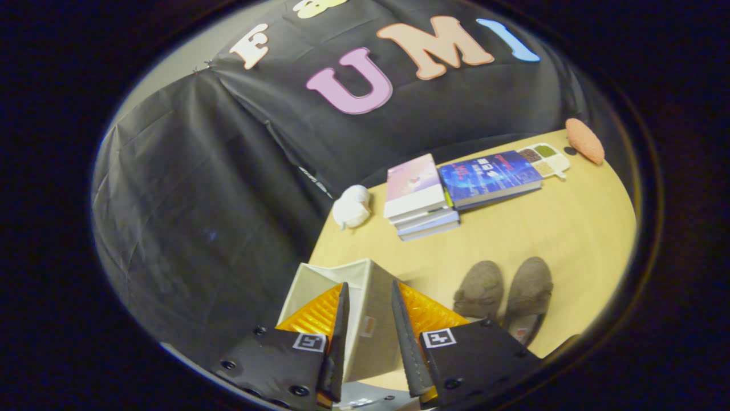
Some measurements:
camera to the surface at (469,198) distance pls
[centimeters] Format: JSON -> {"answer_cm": 39.5}
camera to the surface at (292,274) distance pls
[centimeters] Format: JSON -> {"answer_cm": 73.4}
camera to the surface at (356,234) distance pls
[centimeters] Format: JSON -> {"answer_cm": 64.4}
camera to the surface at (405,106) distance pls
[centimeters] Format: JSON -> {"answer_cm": 59.4}
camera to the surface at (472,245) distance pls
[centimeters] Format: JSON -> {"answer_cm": 37.5}
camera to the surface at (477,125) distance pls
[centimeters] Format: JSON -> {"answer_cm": 57.6}
